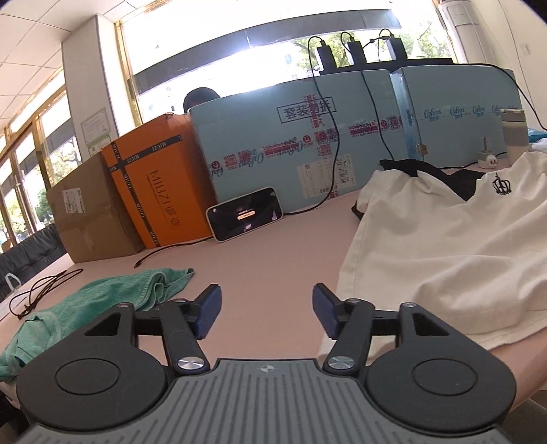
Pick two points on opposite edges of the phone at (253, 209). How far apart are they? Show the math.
True span ≈ 15.0 cm
Opposite edges: (210, 226), (278, 201)
Span in pixels = √((278 − 210)² + (226 − 201)²) = 72 px
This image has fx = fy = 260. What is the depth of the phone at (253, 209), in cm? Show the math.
Depth = focal length × true span / span in pixels = 260 × 15.0 / 72 = 54.2 cm
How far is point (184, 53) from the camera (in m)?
2.853
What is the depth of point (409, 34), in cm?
254.5
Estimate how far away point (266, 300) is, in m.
0.282
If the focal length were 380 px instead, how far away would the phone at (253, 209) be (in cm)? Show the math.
Depth = focal length × true span / span in pixels = 380 × 15.0 / 72 = 79.2 cm
